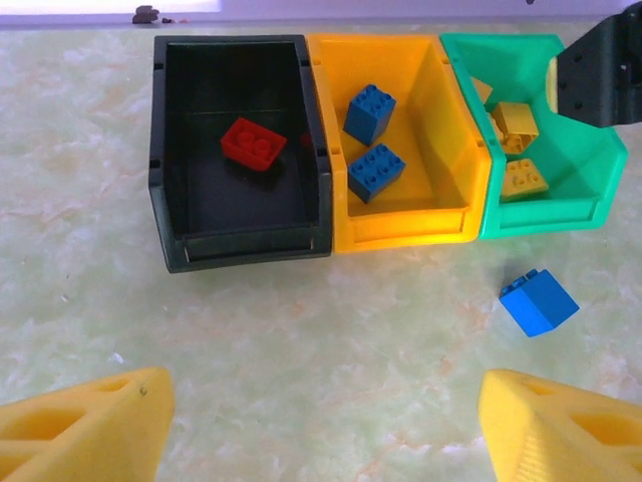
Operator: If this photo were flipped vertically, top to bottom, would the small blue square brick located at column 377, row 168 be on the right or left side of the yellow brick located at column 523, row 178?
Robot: left
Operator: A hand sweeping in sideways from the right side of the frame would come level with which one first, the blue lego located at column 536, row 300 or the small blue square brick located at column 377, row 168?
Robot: the blue lego
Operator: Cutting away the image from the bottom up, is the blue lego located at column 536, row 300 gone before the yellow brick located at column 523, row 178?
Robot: yes
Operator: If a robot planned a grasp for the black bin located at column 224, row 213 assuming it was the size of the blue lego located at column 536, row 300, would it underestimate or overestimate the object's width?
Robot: underestimate
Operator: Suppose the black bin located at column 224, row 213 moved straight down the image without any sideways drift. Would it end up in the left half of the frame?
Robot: yes
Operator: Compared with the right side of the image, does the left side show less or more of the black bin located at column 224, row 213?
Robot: more
